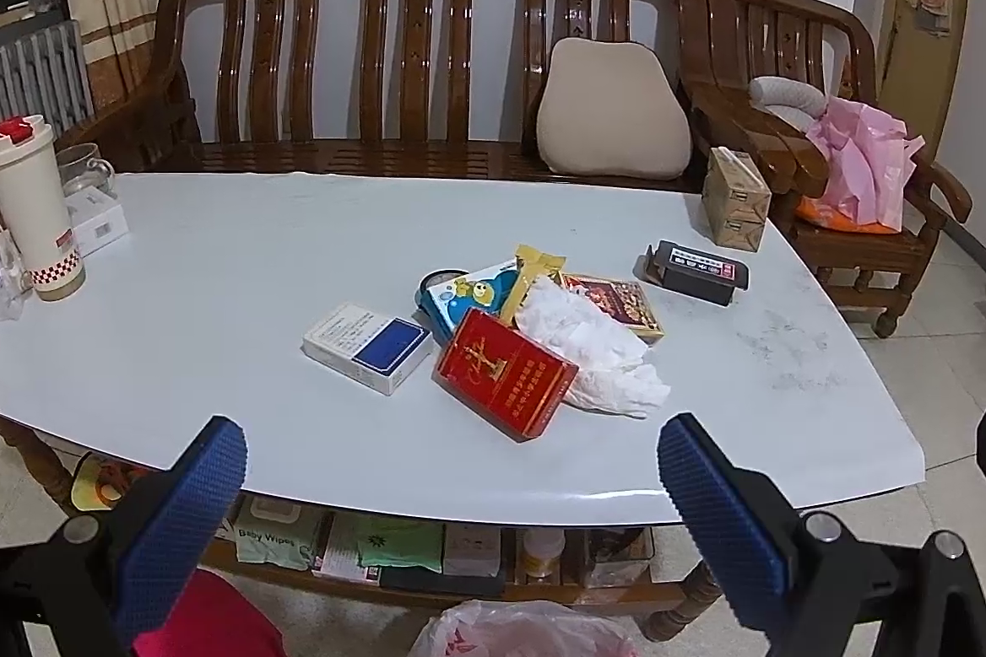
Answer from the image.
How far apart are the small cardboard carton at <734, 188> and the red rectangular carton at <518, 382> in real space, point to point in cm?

36.1 cm

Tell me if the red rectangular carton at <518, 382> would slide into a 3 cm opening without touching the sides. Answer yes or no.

No

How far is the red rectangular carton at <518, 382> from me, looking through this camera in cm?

33.5 cm

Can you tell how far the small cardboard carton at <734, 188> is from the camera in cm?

50.9 cm

